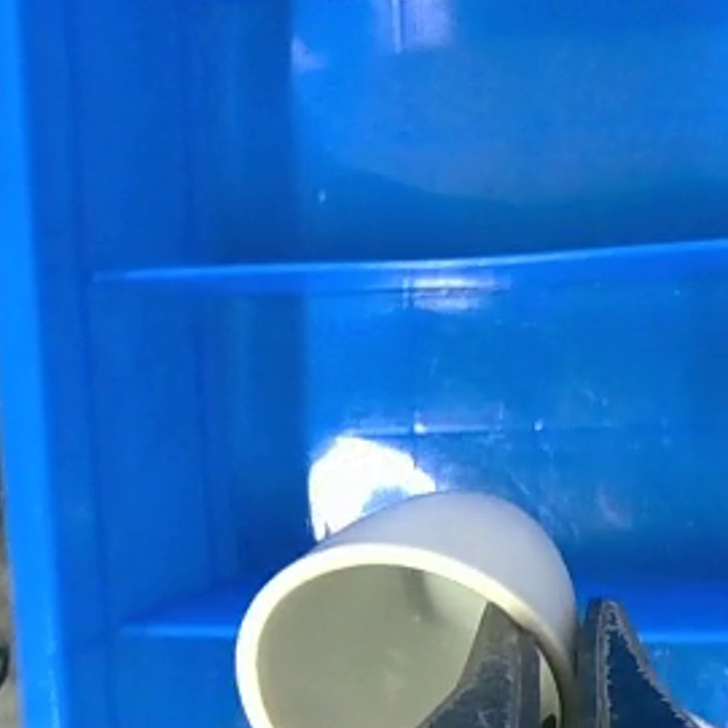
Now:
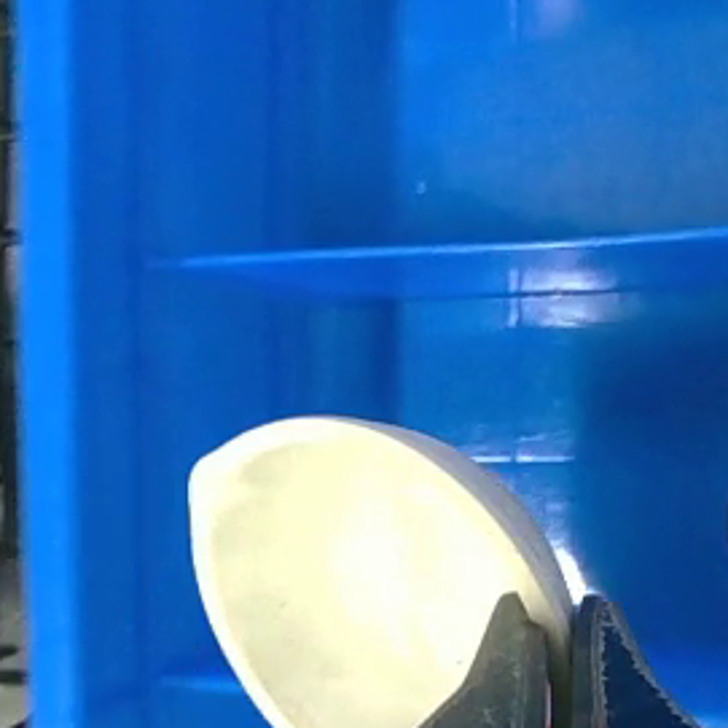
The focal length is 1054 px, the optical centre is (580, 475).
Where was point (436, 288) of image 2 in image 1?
[341, 289]
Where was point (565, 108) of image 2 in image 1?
[445, 129]
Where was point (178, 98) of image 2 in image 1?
[108, 133]
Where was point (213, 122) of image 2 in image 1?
[138, 151]
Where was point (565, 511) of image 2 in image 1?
[457, 473]
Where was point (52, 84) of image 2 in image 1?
[4, 133]
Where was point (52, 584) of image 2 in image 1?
[32, 557]
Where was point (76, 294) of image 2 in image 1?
[37, 312]
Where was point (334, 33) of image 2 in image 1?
[236, 61]
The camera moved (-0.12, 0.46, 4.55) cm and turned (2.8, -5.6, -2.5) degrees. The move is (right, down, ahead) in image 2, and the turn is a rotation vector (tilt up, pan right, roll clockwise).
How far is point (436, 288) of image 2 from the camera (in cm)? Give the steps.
Same point in image 1: (341, 289)
Lens distortion: small
With the camera's turn undone = (341, 289) rotated by (-2.8, 5.6, 2.5) degrees = (456, 337)
Disparity in y = 337 - 288 = 49 px
Pixels from centre = 337 - 475 = -138 px
Depth = (focal length * move down - pixels from centre * move ahead) / disparity = (1054 * 0.46 - (-138) * 4.55) / 49 = (484.84 - (-627.9)) / 49 = 1112.74 / 49 = 22.7 cm
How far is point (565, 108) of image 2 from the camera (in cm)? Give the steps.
Same point in image 1: (445, 129)
Lens distortion: small
With the camera's turn undone = (445, 129) rotated by (-2.8, 5.6, 2.5) degrees = (564, 184)
Disparity in y = 184 - 108 = 76 px
Pixels from centre = 184 - 475 = -291 px
Depth = (focal length * move down - pixels from centre * move ahead) / disparity = (1054 * 0.46 - (-291) * 4.55) / 76 = (484.84 - (-1324.05)) / 76 = 1808.89 / 76 = 23.8 cm
